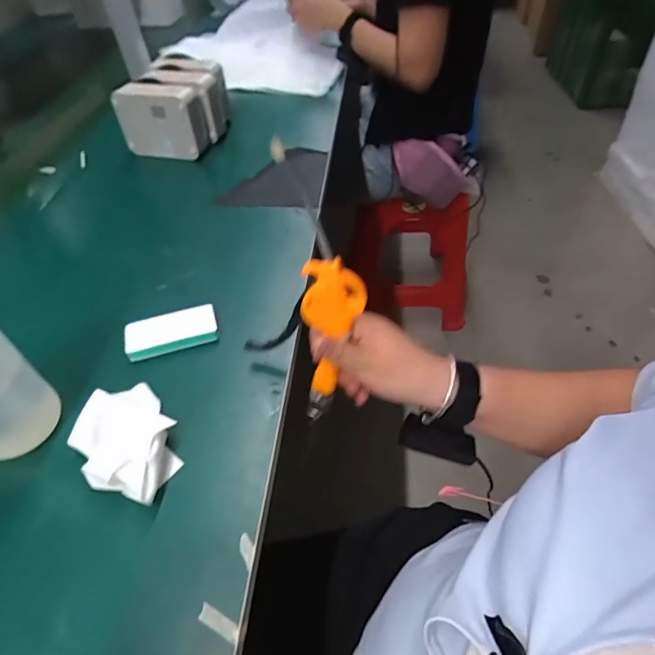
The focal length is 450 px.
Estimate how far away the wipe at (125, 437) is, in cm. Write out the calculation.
Edge pixels: (143, 382), (143, 505)
Physical size ≈ 10.4 cm
Size in the image = 505 − 382 = 123 px
Distance = focal length × physical size ÷ size in the image = 450 × 10.4 ÷ 123 = 38.0 cm
